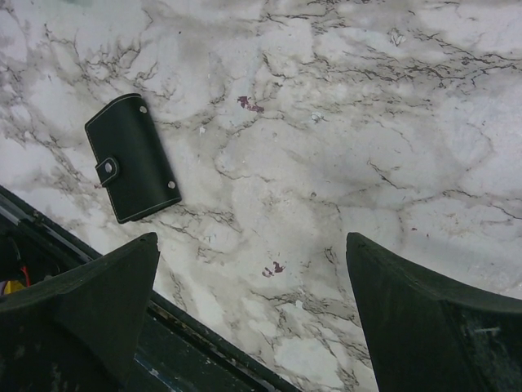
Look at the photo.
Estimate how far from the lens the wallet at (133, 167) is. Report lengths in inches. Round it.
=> 11 in
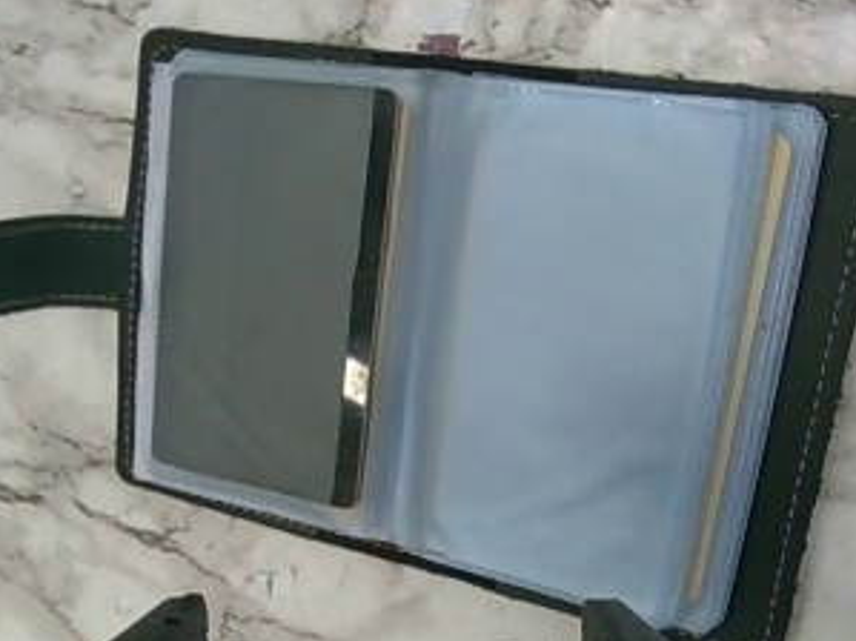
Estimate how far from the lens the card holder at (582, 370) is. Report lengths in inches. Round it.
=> 8 in
